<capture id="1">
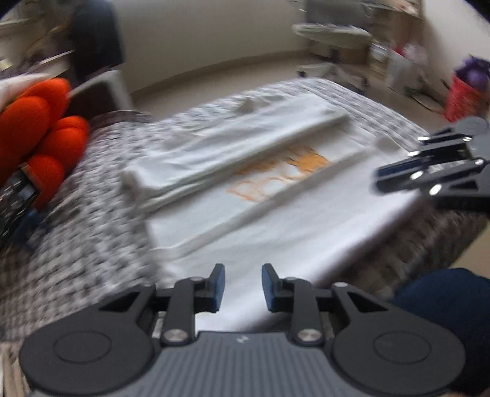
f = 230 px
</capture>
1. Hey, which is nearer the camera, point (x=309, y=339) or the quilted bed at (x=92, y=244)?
point (x=309, y=339)
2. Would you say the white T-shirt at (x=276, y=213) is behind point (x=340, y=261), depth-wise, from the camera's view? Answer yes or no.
yes
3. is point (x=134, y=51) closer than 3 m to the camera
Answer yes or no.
yes
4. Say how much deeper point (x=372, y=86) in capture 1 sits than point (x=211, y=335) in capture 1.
approximately 1.281 m
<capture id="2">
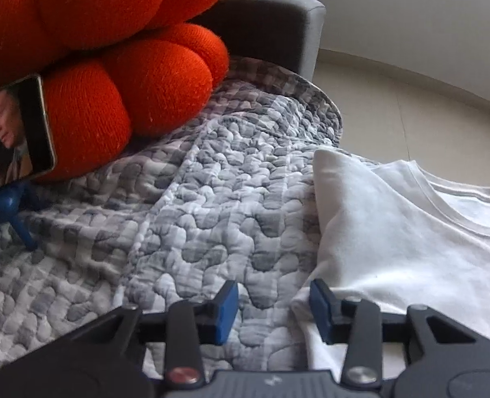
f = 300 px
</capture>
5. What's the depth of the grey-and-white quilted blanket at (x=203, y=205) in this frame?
approximately 0.223 m
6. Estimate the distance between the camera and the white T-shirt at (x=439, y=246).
approximately 0.184 m
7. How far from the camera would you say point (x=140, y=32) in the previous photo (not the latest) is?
approximately 1.302 m
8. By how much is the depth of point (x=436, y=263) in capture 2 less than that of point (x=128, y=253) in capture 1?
0.064 m
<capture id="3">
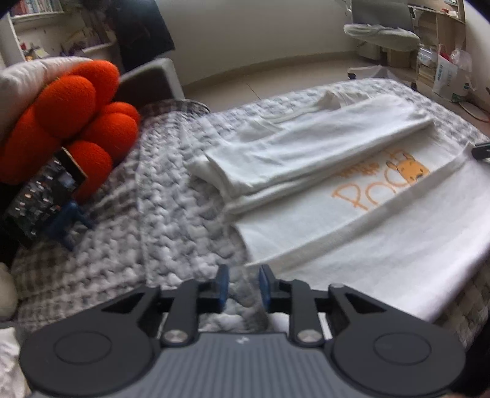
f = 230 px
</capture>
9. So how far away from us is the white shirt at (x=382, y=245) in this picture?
approximately 0.170 m
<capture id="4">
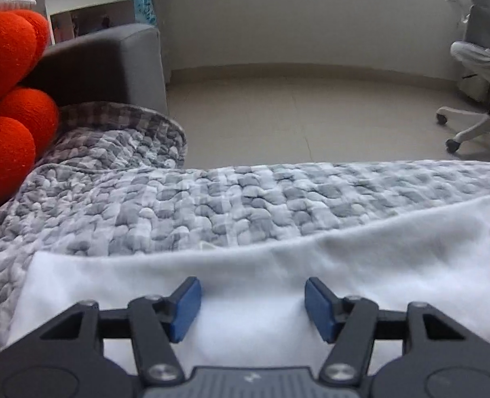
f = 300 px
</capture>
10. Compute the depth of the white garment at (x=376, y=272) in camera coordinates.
approximately 0.160 m
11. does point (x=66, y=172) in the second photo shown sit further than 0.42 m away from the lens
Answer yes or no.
no
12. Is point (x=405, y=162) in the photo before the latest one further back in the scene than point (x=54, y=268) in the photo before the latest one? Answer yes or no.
no
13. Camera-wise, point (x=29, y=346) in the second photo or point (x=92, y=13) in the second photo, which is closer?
point (x=29, y=346) in the second photo
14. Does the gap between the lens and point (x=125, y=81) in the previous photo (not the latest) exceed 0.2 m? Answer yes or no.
yes
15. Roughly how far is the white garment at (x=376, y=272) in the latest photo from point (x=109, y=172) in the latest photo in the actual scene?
approximately 0.286 m
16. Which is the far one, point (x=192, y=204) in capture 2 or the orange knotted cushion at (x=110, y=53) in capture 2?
the orange knotted cushion at (x=110, y=53) in capture 2
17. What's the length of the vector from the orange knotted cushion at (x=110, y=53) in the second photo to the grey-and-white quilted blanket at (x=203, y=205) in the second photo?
approximately 0.201 m
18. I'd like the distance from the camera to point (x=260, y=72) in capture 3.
approximately 1.787 m
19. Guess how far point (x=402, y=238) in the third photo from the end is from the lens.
approximately 0.184 m
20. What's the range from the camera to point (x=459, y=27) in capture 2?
approximately 1.256 m
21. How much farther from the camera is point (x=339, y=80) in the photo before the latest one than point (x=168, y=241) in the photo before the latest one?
approximately 1.137 m
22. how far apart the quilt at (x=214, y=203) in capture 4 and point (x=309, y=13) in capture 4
approximately 1.761 m
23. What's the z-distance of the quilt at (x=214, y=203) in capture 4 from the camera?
approximately 0.243 m
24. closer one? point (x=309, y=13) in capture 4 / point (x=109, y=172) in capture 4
point (x=109, y=172) in capture 4
